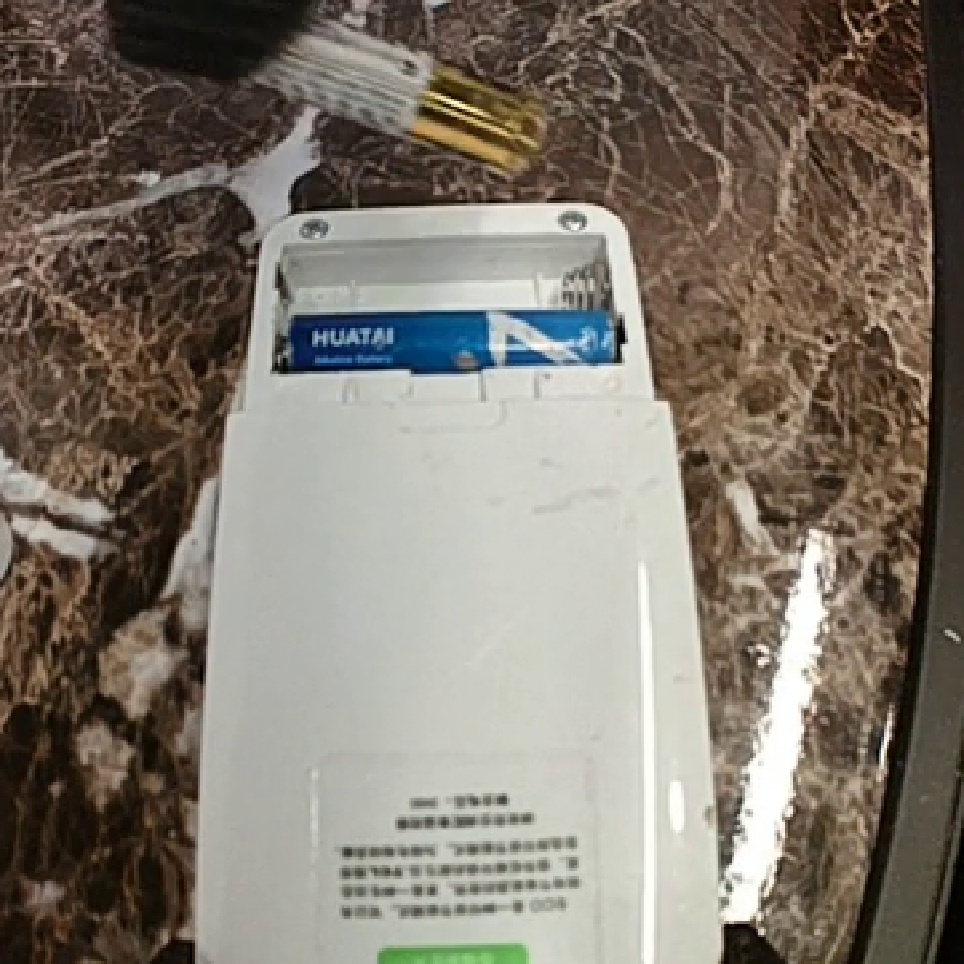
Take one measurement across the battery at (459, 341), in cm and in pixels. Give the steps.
Real size ≈ 4.2 cm
Edge pixels: (289, 345), (615, 339)
Size in the image = √((615 - 289)² + (345 - 339)²) = 326 px
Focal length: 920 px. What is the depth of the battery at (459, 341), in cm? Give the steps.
Distance from the camera = focal length · real size / size in the image = 920 · 4.2 / 326 = 11.9 cm
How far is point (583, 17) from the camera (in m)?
0.16
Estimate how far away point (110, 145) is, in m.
0.15
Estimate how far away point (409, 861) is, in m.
0.09
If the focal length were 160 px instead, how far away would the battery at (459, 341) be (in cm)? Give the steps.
Distance from the camera = focal length · real size / size in the image = 160 · 4.2 / 326 = 2.1 cm
